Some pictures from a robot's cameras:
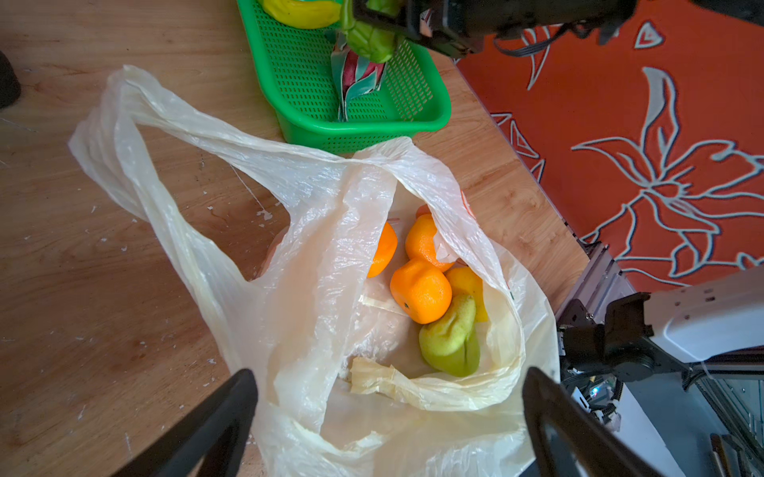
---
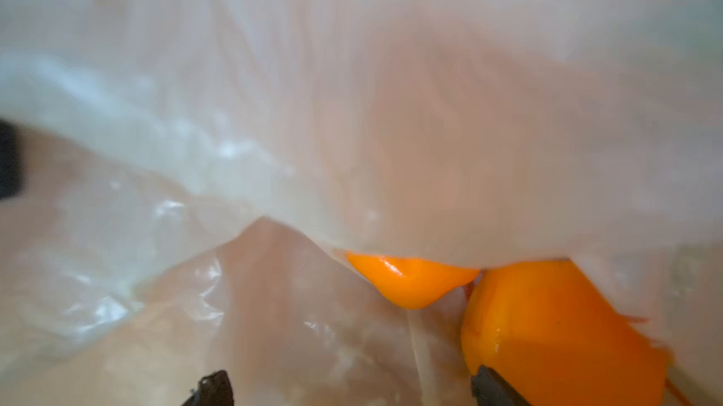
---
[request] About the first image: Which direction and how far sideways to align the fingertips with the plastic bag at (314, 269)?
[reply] Left 0.052 m
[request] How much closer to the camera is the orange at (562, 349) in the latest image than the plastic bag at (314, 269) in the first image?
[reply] 0.086 m
